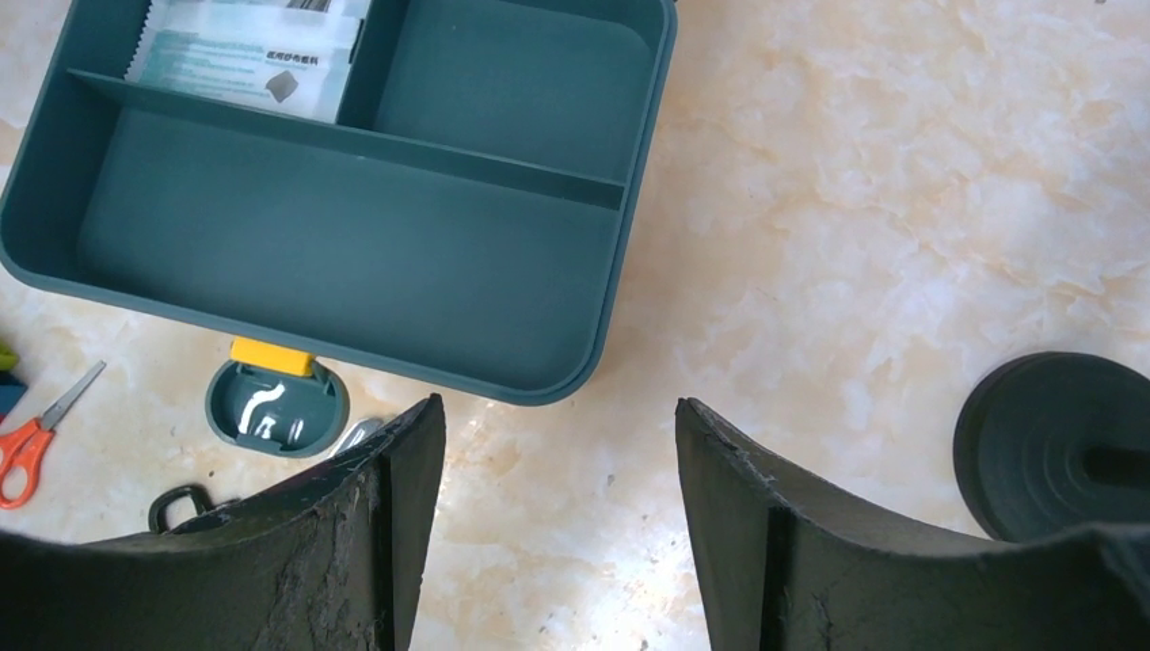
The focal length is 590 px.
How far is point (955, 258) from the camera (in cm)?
31.3
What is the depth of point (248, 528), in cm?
7.0
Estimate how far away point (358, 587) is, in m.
0.087
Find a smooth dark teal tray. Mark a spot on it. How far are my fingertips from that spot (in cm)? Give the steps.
Where the fingertips would meet: pixel (559, 410), depth ≈ 14.9 cm
Smooth dark teal tray: pixel (393, 240), depth ≈ 21.8 cm
Forward = object depth - fingertip depth = 21.8 - 14.9 = 6.9 cm
Right of the fingertips ≈ -6.4 cm
Down from the fingertips ≈ -5.3 cm
Straight-line distance = √(forward² + right² + down²) = √(6.9² + (-6.4)² + (-5.3)²) = 10.8 cm
